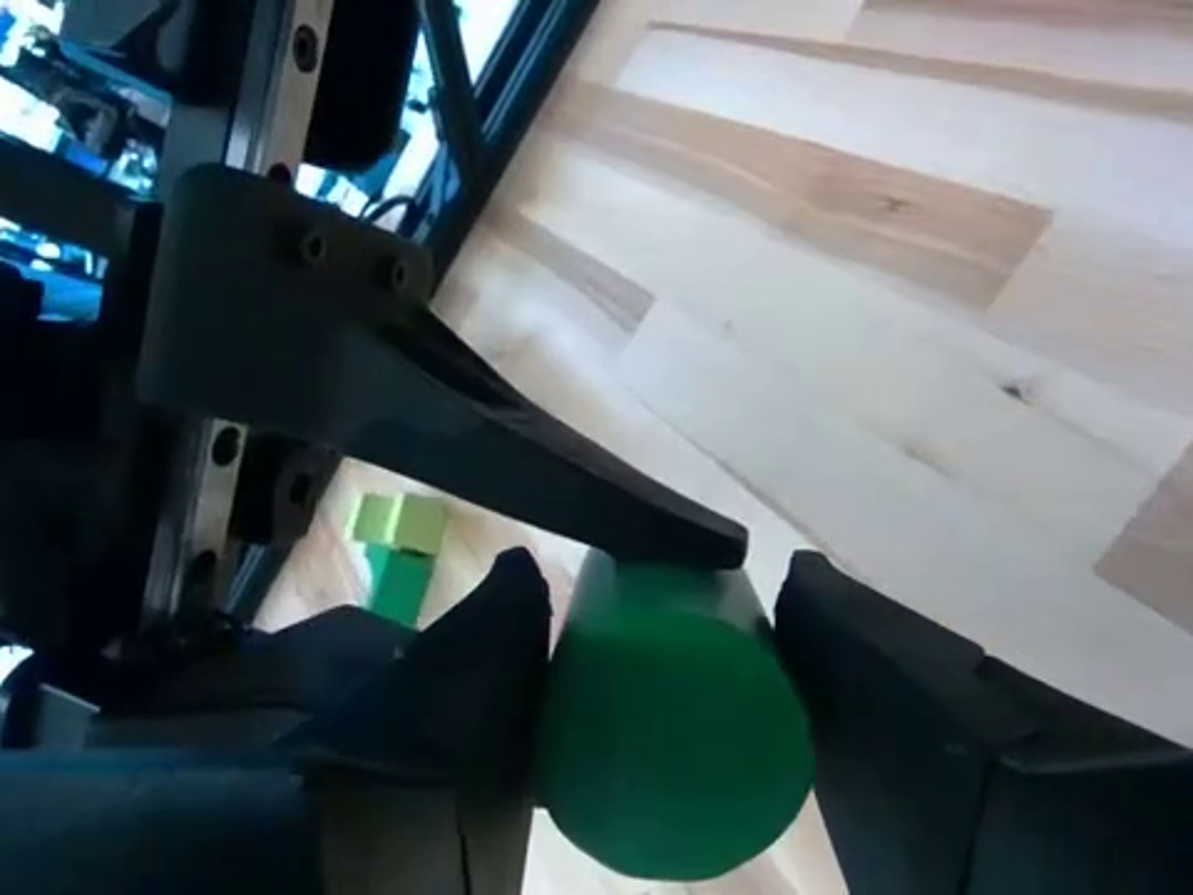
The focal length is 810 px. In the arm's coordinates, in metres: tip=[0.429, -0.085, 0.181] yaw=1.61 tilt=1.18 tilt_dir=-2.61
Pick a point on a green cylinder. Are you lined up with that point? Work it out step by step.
Green cylinder: at (637, 684)
Where the gripper would land if lowered vertically: (658, 596)
Offset right in the picture: about 0.010 m (measured in the arm's xy plane; from this camera angle, the point appears left of the landing spot)
Offset up in the picture: about -0.018 m
Picture right, in the arm's axes = (cos(yaw), sin(yaw)) = (cos(1.61), sin(1.61)) = (-0.039, 0.999)
Picture up, in the arm's axes = (-sin(yaw), cos(yaw)) = (-0.999, -0.039)
Move = offset right * picture right + offset up * picture up = 0.010 * (-0.039, 0.999) + (-0.018) * (-0.999, -0.039) = (0.018, 0.011) m
Goal = tip + move = (0.429, -0.085) + (0.018, 0.011) = (0.447, -0.074) m
Distance to move = sqrt(0.018^2 + 0.011^2) = 0.021 m
Lined up (within 0.02 m)? 0.021 >= 0.02, so no
